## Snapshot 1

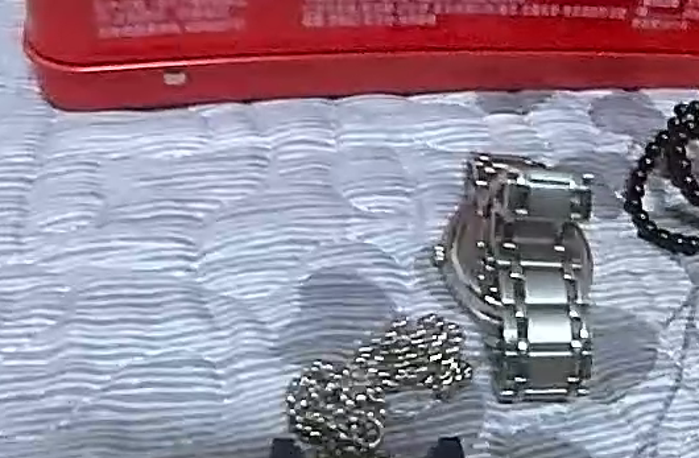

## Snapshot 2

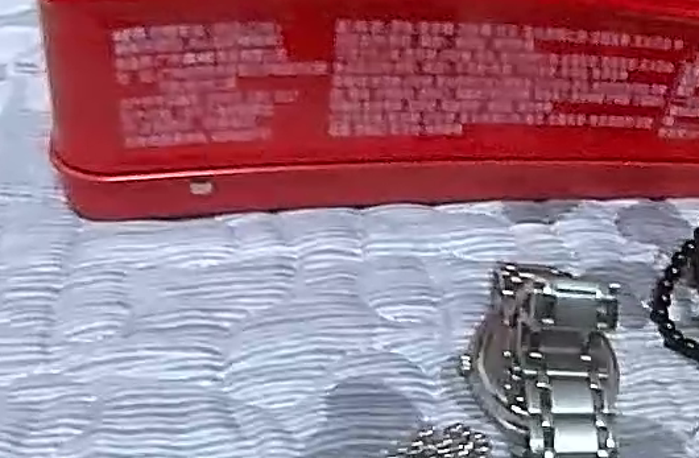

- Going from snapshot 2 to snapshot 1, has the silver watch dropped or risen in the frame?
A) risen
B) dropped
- A)
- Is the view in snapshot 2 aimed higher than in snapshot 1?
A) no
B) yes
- B)
